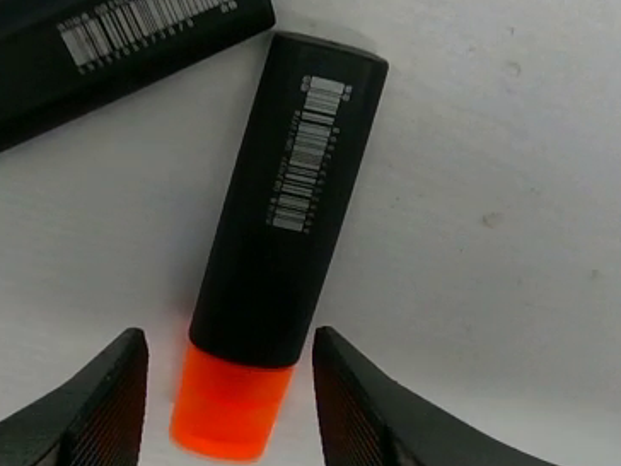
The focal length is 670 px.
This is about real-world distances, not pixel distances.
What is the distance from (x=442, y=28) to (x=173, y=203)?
0.068 metres

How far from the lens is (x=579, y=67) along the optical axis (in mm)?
147

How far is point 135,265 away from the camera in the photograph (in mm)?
157

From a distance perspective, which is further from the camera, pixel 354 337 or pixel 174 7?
pixel 354 337

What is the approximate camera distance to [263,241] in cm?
14.3

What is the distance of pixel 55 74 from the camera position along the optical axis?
121 mm

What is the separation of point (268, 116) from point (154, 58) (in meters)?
0.025

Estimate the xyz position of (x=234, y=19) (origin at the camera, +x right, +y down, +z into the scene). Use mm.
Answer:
(-14, -39, 123)

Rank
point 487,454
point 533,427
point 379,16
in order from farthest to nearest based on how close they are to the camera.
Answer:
1. point 533,427
2. point 379,16
3. point 487,454

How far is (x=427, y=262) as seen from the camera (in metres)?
0.165

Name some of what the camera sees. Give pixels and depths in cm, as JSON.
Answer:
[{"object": "green highlighter", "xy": [21, 67], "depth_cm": 11.9}, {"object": "orange highlighter", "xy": [285, 227], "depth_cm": 14.2}]

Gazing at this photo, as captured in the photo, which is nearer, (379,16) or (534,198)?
(379,16)

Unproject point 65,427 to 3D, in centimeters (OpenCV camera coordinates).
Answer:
(-3.3, 2.6, 8.6)

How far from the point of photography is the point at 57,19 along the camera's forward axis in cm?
11.7

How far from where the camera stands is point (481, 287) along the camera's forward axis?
170 mm

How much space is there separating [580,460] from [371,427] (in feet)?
0.450

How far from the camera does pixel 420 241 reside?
0.531 ft

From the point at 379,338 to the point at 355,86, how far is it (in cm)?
7.0
